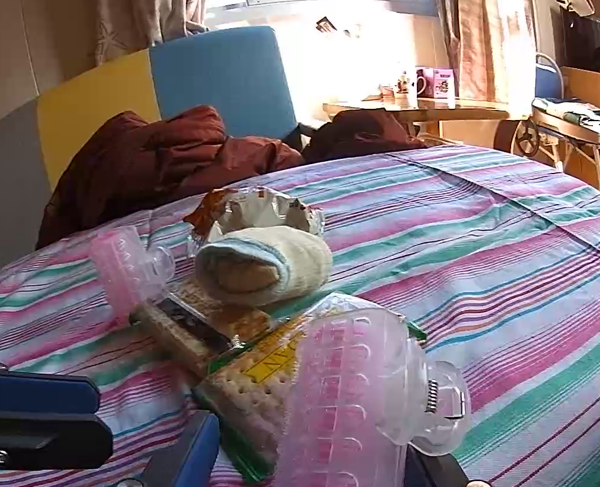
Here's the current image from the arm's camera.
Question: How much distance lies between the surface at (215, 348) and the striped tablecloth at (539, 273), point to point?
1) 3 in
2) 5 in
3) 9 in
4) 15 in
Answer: 3

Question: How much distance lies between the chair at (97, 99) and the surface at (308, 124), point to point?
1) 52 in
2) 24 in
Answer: 2

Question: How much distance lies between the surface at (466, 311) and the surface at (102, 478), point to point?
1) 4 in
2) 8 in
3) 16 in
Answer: 2

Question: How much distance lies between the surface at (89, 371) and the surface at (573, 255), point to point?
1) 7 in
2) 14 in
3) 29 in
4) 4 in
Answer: 2

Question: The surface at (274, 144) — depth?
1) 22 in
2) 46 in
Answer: 1

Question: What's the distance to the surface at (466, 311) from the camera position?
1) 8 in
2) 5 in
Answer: 1

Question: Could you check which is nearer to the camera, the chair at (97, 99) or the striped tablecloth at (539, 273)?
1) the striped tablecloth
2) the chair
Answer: 1

